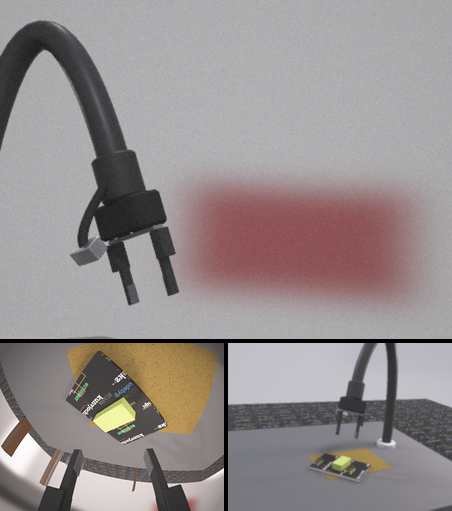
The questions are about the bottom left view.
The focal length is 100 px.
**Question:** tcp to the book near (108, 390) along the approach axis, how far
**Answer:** 106 millimetres

